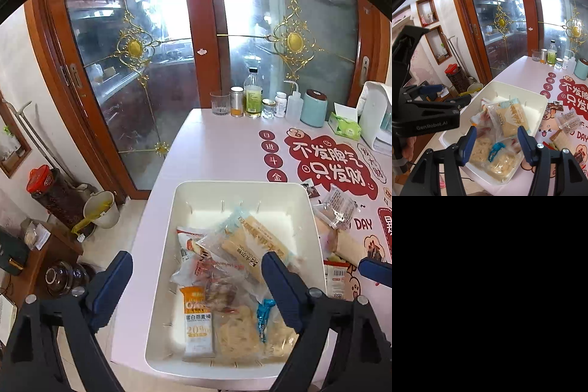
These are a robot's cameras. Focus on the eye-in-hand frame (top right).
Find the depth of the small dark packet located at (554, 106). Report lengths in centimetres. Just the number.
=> 31.5
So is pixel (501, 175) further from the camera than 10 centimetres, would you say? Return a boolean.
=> true
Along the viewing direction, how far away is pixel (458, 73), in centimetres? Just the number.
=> 123.7
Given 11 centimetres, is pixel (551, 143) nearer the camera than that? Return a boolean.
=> false
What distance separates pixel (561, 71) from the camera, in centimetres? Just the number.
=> 48.5
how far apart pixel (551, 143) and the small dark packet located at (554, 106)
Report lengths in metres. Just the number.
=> 0.163
